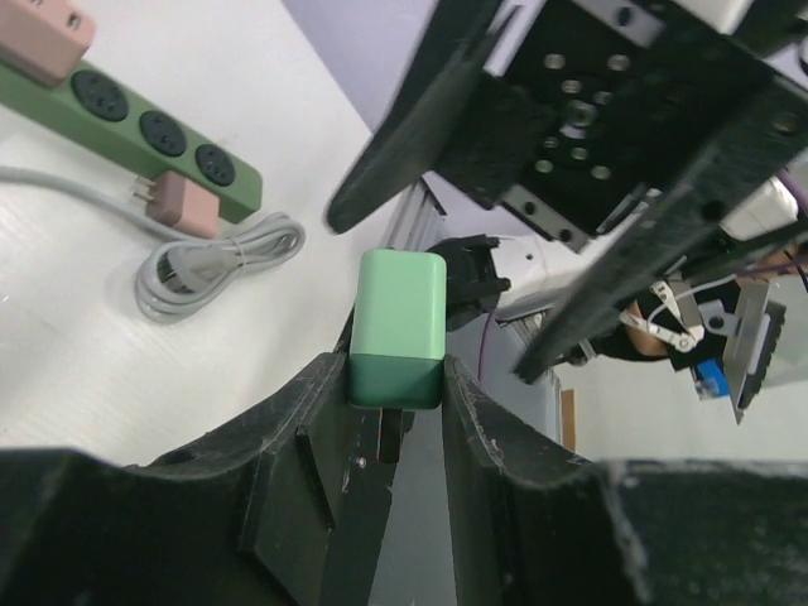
Copying the photo's arrangement of the teal plug and the green power strip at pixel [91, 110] onto a shelf, which side would the teal plug occupy, left or right?
right
After rotating the image 360 degrees, does the green power strip appear to the left of the teal plug?
yes
By the rule that equal-sized things look smaller with distance, which of two equal-sized objects at these positions would seem largest, the teal plug or the green power strip?
the teal plug
If a grayscale depth render shows close things white and distant things black, which would be blacker, the teal plug or the green power strip?
the green power strip
If detections are sorted by top-left-origin y in ascending order, which comes first, the green power strip or the teal plug?
the green power strip
